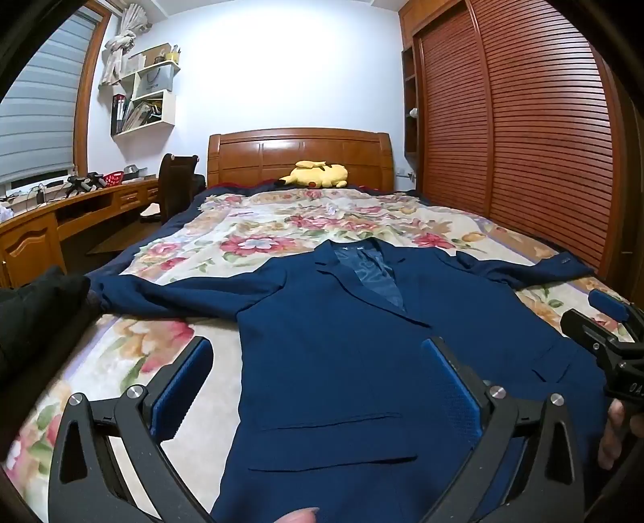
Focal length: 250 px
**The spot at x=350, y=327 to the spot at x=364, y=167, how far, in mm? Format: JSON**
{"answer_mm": 1721}

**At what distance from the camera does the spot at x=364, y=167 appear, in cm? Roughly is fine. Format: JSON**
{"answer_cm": 175}

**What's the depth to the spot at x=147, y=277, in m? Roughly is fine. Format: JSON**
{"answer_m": 0.46}

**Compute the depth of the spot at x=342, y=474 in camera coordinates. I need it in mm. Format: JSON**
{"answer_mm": 125}

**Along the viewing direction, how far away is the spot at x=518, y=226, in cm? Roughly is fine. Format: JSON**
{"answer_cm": 77}

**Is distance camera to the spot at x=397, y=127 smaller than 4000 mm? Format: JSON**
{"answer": true}

